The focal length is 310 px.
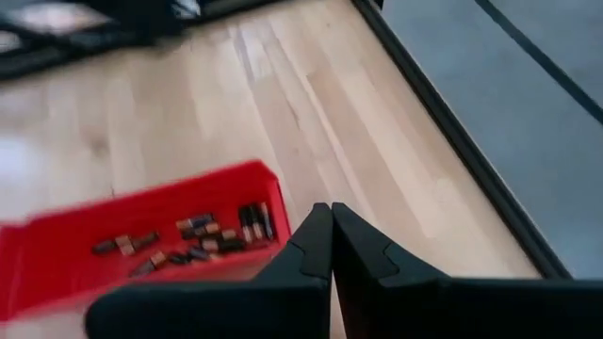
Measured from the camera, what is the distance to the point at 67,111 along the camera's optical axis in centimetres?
50.7

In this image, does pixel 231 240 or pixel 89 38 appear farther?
pixel 89 38

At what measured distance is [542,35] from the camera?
66.45 inches

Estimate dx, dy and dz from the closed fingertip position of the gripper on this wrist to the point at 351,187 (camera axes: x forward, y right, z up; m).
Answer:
(0.315, 0.061, -0.010)

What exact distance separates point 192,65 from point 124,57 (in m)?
0.13

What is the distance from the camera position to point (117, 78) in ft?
1.75

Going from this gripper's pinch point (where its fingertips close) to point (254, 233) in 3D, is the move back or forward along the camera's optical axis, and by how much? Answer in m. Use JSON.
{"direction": "forward", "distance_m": 0.278}

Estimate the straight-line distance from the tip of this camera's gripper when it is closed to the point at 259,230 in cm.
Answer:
29.3

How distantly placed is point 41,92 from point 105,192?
25.4 cm

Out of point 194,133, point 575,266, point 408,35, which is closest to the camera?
point 194,133

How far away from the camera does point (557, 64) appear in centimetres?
159.1

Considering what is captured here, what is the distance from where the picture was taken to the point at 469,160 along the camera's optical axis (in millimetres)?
422

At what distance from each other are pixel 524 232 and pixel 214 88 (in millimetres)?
492

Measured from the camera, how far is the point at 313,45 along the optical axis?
1.781 ft

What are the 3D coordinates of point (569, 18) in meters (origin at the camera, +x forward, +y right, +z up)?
(1.731, 1.535, 0.848)

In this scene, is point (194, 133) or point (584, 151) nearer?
point (194, 133)

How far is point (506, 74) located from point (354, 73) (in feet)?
4.88

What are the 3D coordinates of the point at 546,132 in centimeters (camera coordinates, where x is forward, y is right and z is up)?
(141.9, 115.6, 16.4)

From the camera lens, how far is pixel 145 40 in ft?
1.85

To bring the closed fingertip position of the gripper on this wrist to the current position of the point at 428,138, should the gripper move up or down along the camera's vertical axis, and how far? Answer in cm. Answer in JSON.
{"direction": "up", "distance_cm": 6.1}

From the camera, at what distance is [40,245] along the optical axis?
346mm

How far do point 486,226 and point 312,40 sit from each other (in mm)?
407

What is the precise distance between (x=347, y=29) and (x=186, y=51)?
0.970 feet

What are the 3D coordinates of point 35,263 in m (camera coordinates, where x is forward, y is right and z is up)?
(0.339, -0.296, -0.107)

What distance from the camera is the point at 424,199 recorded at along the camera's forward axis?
0.41 meters

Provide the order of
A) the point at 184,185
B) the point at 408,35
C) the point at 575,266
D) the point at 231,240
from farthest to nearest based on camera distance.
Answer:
1. the point at 408,35
2. the point at 575,266
3. the point at 231,240
4. the point at 184,185

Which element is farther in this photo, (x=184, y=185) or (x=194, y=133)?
(x=194, y=133)
